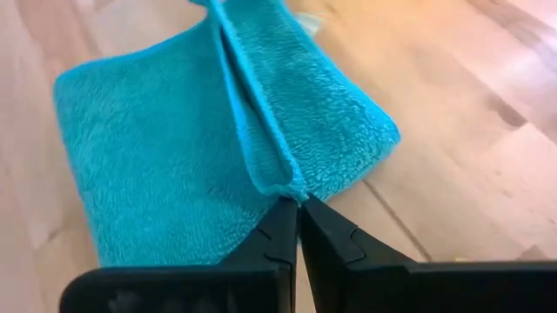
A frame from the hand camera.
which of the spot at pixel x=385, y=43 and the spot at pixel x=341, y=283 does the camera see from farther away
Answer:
The spot at pixel x=385, y=43.
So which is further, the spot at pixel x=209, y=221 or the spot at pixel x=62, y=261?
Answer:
The spot at pixel x=62, y=261.
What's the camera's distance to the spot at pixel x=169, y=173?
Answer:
About 14.7 cm.
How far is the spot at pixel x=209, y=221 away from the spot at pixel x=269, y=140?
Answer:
About 4.9 cm.
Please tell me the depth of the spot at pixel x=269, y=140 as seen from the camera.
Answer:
About 14.0 cm.
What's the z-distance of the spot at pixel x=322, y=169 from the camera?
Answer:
About 13.2 cm.
